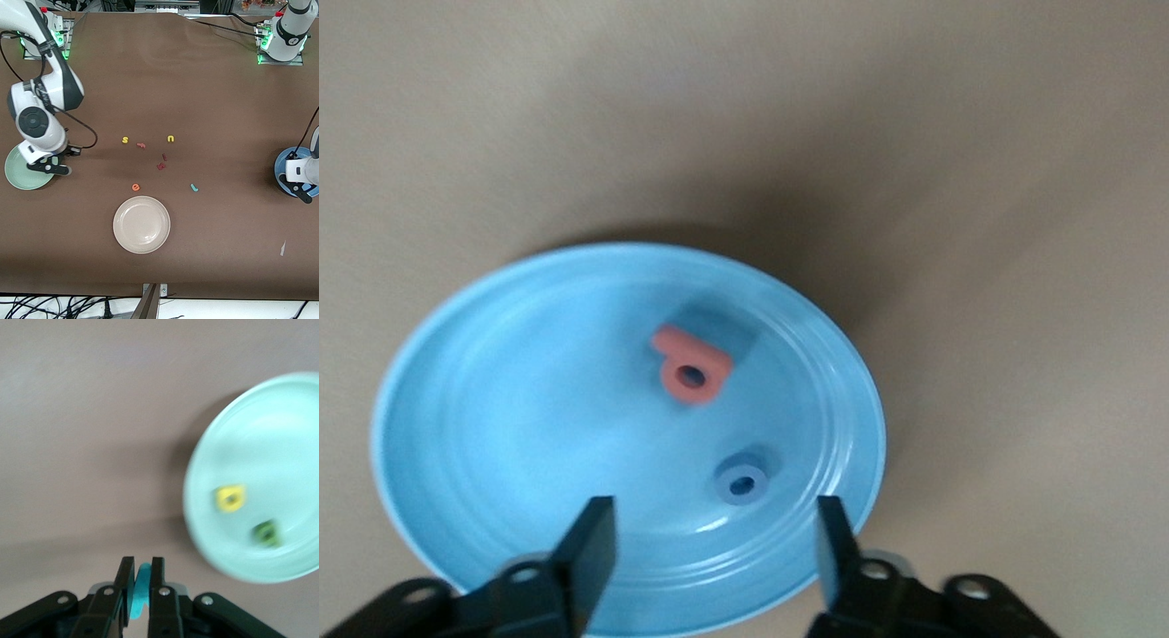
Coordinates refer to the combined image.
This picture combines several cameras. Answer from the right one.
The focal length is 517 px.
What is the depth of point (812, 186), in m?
0.188
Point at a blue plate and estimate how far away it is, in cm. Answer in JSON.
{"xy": [480, 399], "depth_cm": 20.5}
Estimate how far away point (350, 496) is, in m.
0.222
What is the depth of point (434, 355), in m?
0.187
